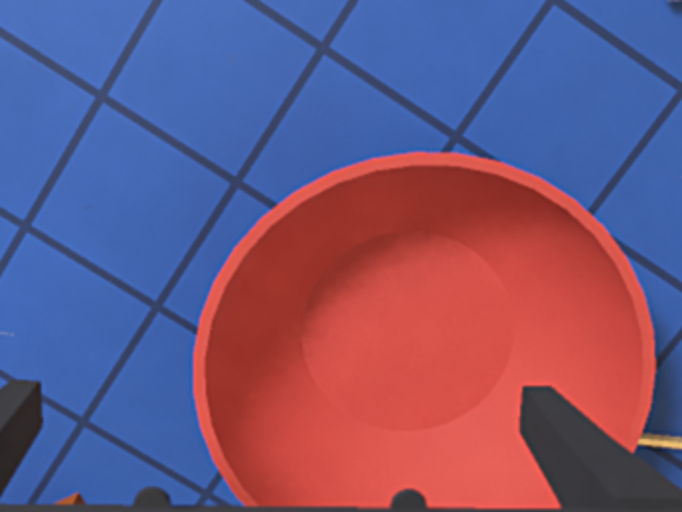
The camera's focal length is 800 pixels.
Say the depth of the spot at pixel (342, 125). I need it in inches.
About 9.0 in from the camera.
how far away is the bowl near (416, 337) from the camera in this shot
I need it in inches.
Roughly 9.6 in from the viewpoint.
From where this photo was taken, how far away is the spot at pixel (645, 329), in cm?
That's 20.9 cm.
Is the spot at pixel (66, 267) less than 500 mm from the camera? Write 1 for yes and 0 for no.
1
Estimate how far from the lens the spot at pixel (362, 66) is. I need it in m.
0.226 m, roughly.
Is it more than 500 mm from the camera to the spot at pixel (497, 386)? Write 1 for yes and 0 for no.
0
